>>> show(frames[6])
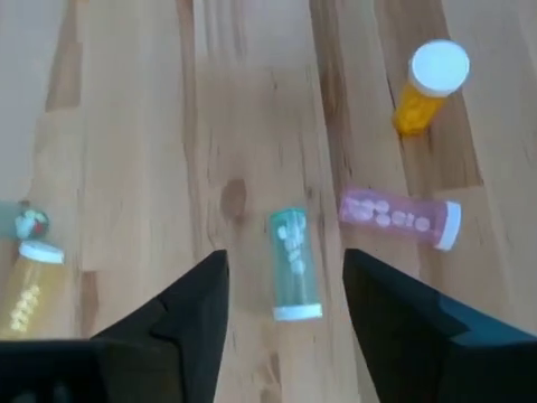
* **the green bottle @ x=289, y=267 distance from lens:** 21.8 cm.
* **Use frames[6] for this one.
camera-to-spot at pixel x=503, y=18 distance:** 24.0 cm.
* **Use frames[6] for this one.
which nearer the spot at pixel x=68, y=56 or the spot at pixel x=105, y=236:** The spot at pixel x=105, y=236.
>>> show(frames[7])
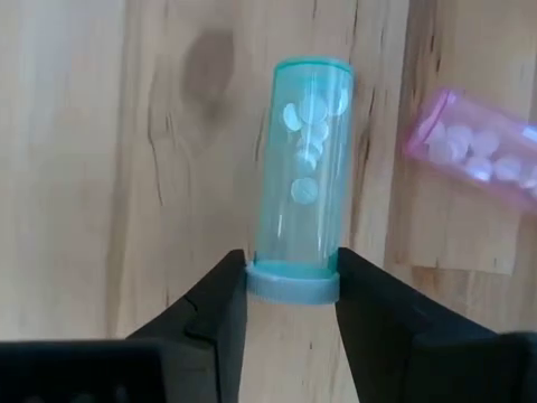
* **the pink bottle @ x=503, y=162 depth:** 12.0 cm.
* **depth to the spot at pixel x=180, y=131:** 12.2 cm.
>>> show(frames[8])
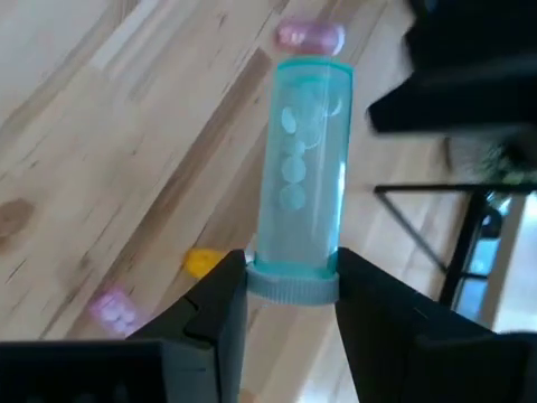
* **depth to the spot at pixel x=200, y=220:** 27.8 cm.
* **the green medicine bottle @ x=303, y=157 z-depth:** 10.7 cm.
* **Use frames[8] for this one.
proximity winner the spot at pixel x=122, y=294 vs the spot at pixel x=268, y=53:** The spot at pixel x=122, y=294.
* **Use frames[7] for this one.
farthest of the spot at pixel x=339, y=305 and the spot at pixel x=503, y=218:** The spot at pixel x=503, y=218.
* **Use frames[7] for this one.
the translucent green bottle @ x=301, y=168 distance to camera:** 10.2 cm.
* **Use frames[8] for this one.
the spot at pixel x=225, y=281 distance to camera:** 8.2 cm.
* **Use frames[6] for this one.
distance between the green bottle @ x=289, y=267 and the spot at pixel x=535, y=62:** 20.0 cm.
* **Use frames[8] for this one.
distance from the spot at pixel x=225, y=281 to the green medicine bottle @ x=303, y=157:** 4.5 cm.
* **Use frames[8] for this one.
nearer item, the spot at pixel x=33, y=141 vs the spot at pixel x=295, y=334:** The spot at pixel x=33, y=141.
